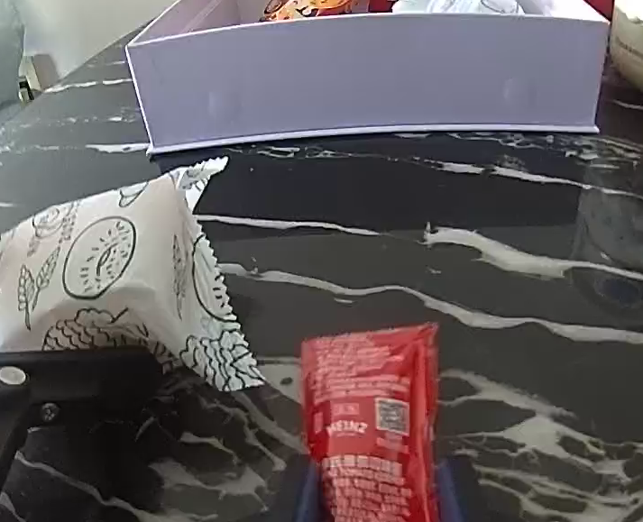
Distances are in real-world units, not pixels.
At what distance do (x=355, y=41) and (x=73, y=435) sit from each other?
0.19 meters

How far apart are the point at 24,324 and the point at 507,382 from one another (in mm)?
130

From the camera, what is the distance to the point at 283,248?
0.660ft

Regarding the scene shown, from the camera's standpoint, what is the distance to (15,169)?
29.6cm

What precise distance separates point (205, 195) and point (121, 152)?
0.08 meters

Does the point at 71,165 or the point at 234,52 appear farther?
the point at 71,165

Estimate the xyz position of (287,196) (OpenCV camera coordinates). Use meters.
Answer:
(-0.014, -0.026, 0.227)

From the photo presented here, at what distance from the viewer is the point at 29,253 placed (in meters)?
0.14

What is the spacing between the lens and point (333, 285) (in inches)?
7.21

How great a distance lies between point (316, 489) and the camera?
10.7 cm

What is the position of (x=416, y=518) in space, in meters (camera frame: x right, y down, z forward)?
(0.020, 0.056, 0.110)

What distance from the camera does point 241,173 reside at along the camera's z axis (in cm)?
24.5

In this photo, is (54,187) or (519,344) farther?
(54,187)

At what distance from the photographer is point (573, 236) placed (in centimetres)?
18.9

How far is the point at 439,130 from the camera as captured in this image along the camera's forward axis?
0.25 m

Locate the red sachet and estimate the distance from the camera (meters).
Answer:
[372, 425], 0.126 meters

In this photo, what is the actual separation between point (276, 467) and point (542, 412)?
2.85 inches

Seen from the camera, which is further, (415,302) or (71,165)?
(71,165)
